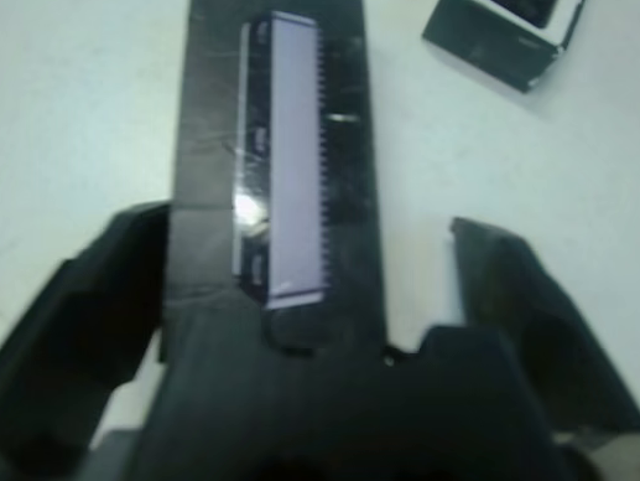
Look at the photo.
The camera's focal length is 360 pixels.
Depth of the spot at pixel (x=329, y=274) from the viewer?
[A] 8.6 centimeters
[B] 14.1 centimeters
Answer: [A]
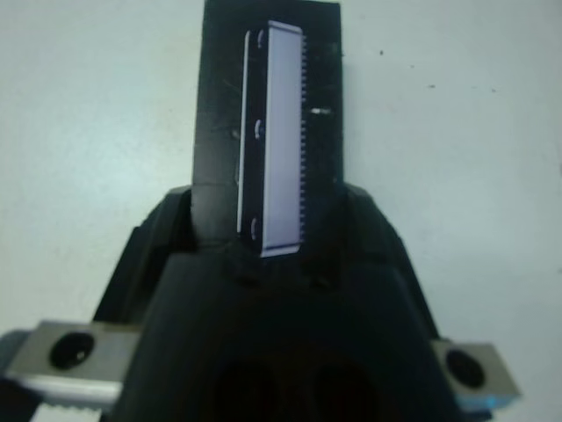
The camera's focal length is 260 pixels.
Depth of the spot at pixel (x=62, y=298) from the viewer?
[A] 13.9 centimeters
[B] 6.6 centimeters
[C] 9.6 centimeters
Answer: [A]
